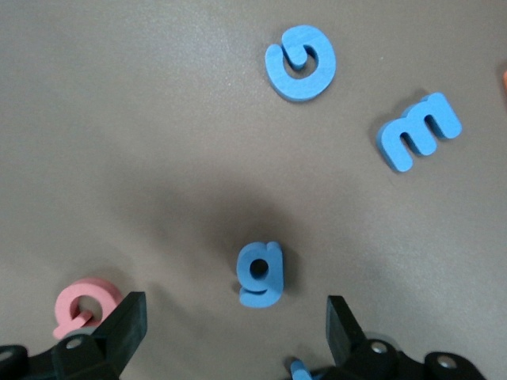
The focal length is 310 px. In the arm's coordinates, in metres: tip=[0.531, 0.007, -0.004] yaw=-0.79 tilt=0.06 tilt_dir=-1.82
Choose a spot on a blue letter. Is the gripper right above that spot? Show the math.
Blue letter: at (303, 39)
Going straight down, the gripper lands at: (236, 306)
Error right in the image ≈ 0.035 m
Error up in the image ≈ 0.135 m
Image right, in the arm's axes = (cos(yaw), sin(yaw)) = (cos(-0.79), sin(-0.79)) = (0.704, -0.710)
Image up, in the arm's axes = (-sin(yaw), cos(yaw)) = (0.710, 0.704)
Move = error right · image right + error up · image up = 0.035 · (0.704, -0.710) + 0.135 · (0.710, 0.704) = (0.120, 0.070) m
Target = tip + move = (0.531, 0.007) + (0.120, 0.070) = (0.651, 0.077) m
Length of the move = √(0.120² + 0.070²) = 0.139 m
Lined up (within 0.02 m)? 0.139 ≥ 0.02, so no
